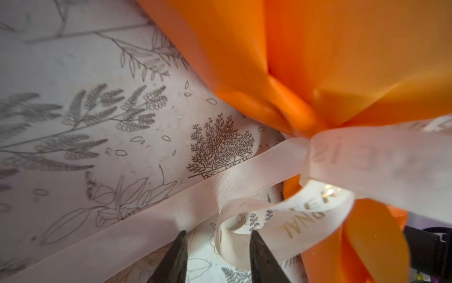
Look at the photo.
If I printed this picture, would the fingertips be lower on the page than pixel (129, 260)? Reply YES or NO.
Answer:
NO
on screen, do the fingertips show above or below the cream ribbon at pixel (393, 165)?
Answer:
below
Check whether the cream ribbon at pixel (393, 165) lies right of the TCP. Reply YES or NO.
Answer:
YES
